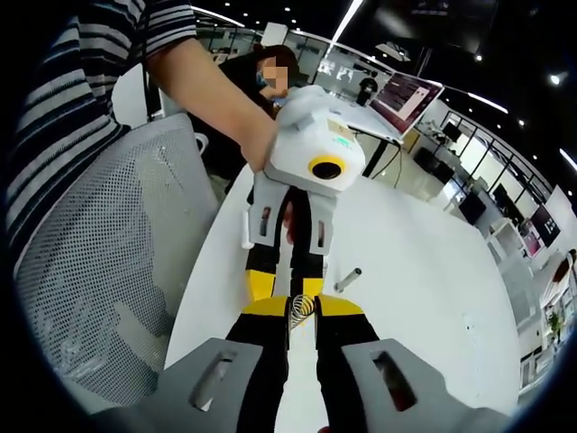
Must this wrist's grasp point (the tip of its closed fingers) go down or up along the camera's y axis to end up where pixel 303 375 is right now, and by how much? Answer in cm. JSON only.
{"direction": "down", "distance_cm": 13.1}

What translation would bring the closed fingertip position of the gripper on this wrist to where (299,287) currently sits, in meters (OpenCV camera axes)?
(-0.001, 0.002, 0.031)

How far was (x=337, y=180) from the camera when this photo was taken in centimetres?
15.4

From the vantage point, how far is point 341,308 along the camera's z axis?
84 millimetres

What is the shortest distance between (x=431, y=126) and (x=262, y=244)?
560.5 cm

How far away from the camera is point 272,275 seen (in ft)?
0.486

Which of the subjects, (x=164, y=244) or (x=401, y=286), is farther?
(x=401, y=286)

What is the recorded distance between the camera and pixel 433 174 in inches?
147.25

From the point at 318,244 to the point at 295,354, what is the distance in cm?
14.4

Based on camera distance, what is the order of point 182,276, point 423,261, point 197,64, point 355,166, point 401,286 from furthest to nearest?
point 423,261 → point 401,286 → point 182,276 → point 197,64 → point 355,166

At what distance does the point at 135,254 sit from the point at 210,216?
153 mm

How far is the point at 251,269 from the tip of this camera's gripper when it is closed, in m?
0.047

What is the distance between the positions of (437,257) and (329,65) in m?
5.213

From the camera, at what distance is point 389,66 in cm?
342.5

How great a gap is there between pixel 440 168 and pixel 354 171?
196.12 inches

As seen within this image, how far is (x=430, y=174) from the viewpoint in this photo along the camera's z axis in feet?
12.431

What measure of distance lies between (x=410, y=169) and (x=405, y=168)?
10.74 inches

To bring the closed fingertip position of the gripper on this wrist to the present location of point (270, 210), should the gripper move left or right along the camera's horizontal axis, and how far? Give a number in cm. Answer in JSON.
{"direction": "left", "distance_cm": 2.5}

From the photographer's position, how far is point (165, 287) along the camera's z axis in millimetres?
201

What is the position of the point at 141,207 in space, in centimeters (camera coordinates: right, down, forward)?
(-18.1, -0.7, 17.1)

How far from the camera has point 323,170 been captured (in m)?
0.142

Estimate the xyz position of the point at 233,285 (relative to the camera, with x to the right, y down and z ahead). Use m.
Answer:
(-0.083, 0.095, 0.230)

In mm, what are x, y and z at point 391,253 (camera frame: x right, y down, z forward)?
(203, 85, 365)

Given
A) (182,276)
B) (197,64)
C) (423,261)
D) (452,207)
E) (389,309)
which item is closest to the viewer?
(197,64)

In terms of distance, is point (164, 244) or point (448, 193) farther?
point (448, 193)

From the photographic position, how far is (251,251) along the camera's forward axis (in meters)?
0.150

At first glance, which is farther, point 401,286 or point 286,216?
point 401,286
